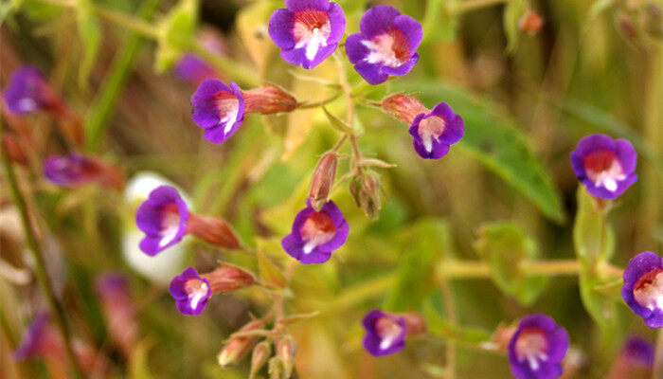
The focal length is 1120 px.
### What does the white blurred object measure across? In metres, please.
0.019 m

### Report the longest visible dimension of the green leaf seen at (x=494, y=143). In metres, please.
0.048 m

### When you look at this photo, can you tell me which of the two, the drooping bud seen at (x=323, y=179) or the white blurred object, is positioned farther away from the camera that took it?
the white blurred object

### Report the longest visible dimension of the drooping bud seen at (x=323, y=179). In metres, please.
0.011 m

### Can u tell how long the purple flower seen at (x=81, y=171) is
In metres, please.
0.019 m

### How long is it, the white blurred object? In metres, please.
0.029 m

